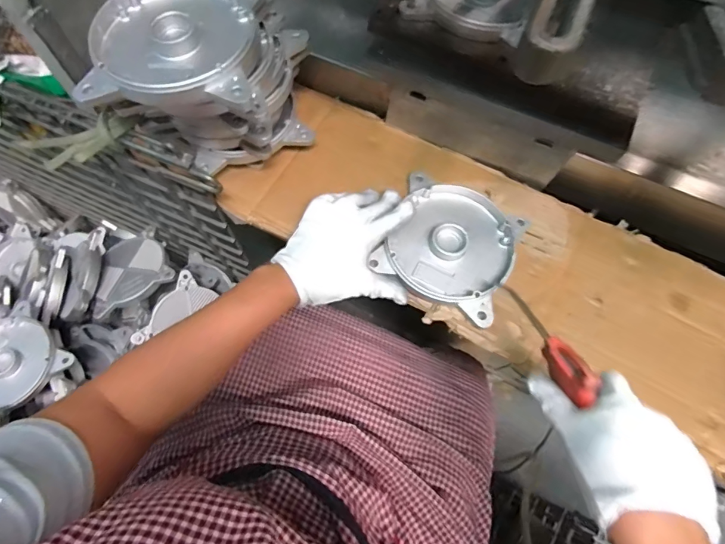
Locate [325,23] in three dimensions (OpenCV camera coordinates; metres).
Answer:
(-0.048, -0.316, 0.526)

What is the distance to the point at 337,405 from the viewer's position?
0.543 m

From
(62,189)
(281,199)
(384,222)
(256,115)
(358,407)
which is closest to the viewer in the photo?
(256,115)

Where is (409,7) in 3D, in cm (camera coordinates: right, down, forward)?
(4.8, -28.1, 44.9)

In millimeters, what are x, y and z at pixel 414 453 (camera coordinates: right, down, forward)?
(65, 231, 539)

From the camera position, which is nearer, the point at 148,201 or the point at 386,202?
the point at 386,202

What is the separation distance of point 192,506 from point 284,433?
0.742ft

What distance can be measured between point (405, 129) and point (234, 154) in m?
0.216

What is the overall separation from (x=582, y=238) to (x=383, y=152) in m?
0.249

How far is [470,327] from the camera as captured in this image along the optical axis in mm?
450

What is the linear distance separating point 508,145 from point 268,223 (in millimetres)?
291

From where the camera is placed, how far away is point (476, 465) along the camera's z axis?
1.792 feet

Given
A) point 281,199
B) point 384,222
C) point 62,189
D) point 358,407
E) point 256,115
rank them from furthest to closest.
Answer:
1. point 62,189
2. point 358,407
3. point 281,199
4. point 384,222
5. point 256,115

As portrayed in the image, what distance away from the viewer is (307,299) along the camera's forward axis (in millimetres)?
426

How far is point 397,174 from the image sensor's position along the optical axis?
1.692ft

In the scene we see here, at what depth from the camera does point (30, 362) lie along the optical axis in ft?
1.825

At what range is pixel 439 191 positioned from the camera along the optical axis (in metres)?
0.493

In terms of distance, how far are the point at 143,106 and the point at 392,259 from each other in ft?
0.947

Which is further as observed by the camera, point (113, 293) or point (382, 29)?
point (113, 293)

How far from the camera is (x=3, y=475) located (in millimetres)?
223

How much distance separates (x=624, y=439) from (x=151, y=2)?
0.526 metres

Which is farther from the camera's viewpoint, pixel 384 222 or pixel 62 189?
pixel 62 189

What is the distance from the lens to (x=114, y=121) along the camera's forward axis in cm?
40.3
